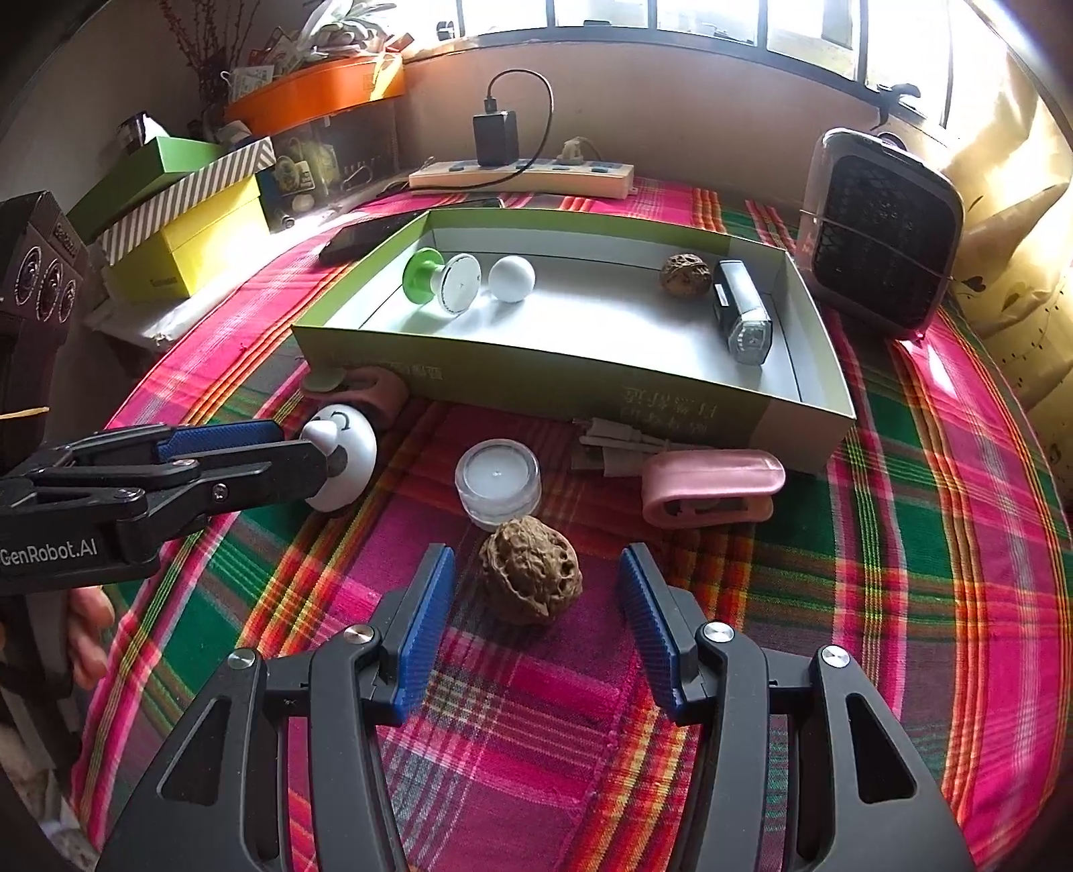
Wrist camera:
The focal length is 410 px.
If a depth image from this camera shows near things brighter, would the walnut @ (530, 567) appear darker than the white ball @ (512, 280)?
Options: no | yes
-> no
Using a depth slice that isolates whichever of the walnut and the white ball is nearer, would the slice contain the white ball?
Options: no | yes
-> no
